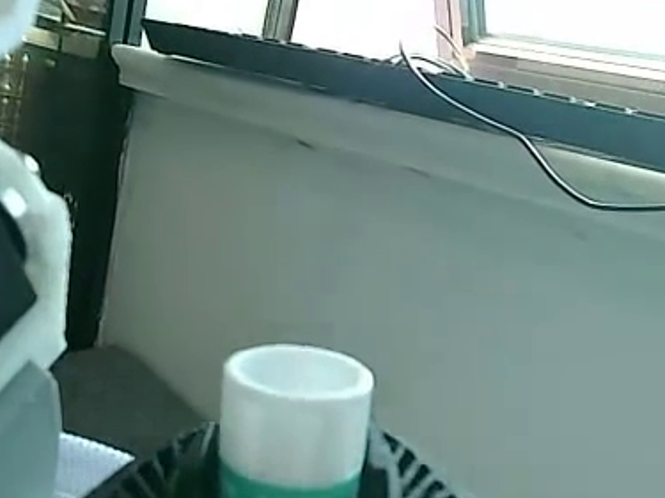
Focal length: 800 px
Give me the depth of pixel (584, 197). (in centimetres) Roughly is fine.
36
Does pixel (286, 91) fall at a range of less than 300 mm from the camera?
No
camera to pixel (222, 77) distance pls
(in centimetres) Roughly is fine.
52
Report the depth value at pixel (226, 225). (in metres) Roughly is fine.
0.57
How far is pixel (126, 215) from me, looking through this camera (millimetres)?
648
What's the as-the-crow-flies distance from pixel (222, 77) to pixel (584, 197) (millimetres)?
260
